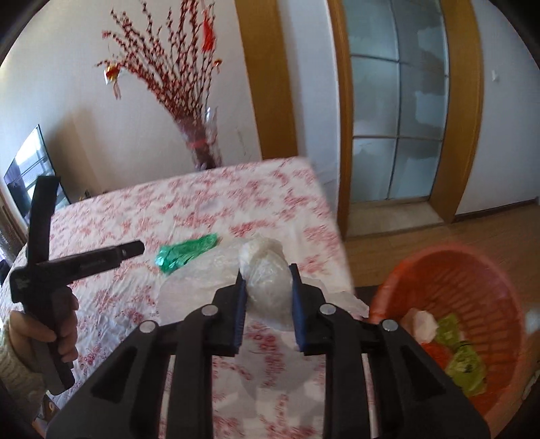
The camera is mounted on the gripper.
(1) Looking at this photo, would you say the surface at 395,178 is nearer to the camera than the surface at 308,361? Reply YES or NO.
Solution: NO.
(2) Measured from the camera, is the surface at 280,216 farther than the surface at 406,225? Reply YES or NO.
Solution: NO.
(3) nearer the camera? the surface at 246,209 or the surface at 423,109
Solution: surface at 246,209
